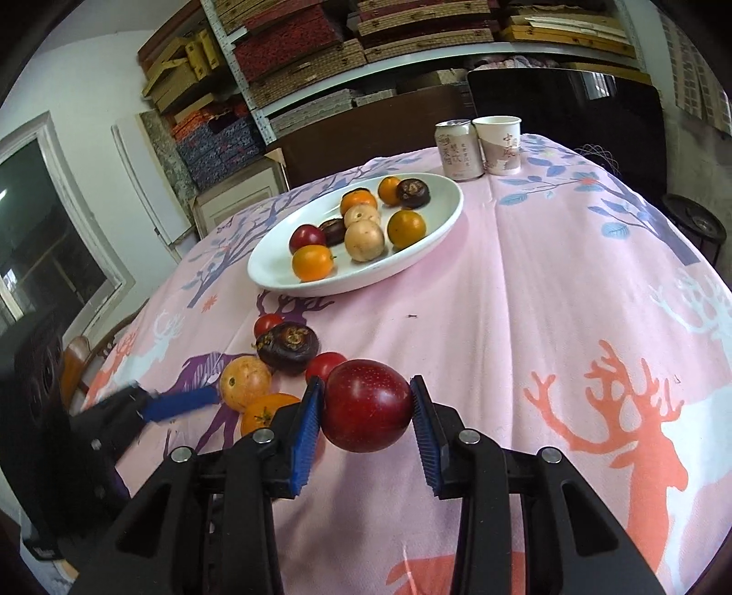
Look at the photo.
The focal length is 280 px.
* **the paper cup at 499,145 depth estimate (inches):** 12.3
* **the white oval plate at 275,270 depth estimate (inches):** 12.4
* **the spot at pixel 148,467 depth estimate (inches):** 6.8
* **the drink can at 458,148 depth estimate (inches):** 13.4
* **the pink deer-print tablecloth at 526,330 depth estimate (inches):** 6.4
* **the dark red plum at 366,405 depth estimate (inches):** 3.9
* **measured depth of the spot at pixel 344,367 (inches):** 4.3
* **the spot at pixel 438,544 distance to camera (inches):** 3.7
